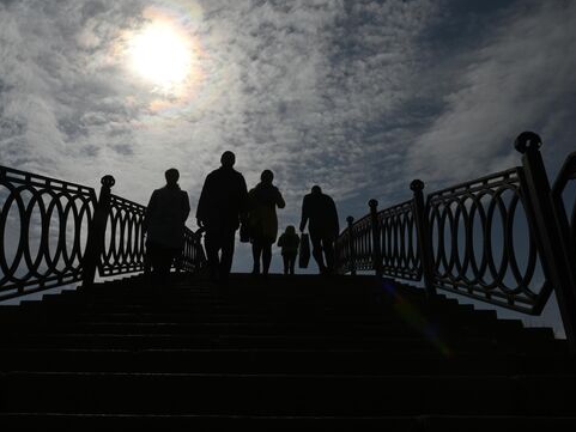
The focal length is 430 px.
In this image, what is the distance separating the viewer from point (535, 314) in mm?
3411

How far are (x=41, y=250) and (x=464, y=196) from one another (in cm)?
474

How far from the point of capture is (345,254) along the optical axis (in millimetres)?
12802

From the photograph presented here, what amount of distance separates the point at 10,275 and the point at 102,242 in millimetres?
1984

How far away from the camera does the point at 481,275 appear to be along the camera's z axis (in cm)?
420

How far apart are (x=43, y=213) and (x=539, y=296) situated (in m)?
5.07

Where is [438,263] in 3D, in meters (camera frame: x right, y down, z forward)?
(1.79, 0.57, 5.20)

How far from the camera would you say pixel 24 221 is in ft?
15.1

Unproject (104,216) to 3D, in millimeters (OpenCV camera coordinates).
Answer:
(-2676, 0, 6222)

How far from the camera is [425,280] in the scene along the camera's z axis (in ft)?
18.0

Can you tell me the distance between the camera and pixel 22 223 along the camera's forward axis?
180 inches

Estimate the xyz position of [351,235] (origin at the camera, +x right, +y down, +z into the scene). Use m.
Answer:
(1.68, 0.51, 11.55)

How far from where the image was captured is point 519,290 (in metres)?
3.65

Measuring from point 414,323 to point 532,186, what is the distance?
158 cm

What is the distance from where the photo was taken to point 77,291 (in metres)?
5.56

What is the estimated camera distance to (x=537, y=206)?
3422mm
